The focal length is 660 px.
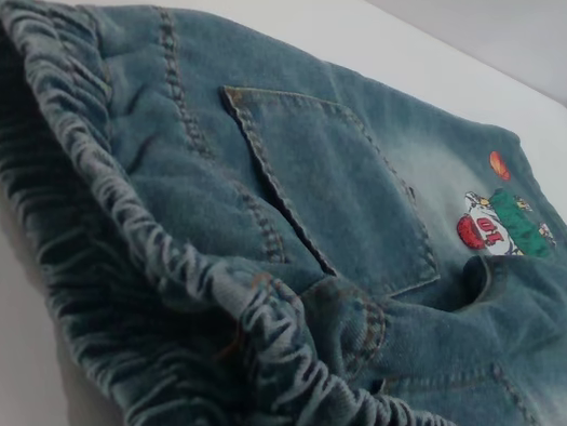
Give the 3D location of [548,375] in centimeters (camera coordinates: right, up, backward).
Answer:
(15.5, -9.5, -38.9)

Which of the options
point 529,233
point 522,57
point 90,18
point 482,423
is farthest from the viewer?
point 522,57

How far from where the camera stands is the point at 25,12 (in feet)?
0.749

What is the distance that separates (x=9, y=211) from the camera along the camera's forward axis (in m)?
0.218

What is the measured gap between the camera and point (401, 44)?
0.572 meters

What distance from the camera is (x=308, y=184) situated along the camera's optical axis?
1.071ft

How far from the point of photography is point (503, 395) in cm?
34.6

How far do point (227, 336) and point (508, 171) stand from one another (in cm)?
40.9

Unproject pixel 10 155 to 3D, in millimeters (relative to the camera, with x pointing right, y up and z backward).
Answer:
(-88, 19, -215)

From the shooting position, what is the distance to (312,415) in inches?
7.82

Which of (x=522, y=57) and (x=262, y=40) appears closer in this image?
(x=262, y=40)

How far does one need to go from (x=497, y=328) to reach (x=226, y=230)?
148 millimetres

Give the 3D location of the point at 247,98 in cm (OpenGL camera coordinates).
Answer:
(-1.8, 5.6, -32.3)

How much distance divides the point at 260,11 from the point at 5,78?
22.5cm

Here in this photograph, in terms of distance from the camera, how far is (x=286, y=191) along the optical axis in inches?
12.15

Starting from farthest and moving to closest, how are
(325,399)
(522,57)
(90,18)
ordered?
1. (522,57)
2. (90,18)
3. (325,399)

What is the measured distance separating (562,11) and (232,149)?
0.524m

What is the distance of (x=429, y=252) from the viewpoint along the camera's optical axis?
1.238ft

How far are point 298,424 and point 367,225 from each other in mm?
163

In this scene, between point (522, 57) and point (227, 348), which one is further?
point (522, 57)

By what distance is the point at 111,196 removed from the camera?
0.206 metres
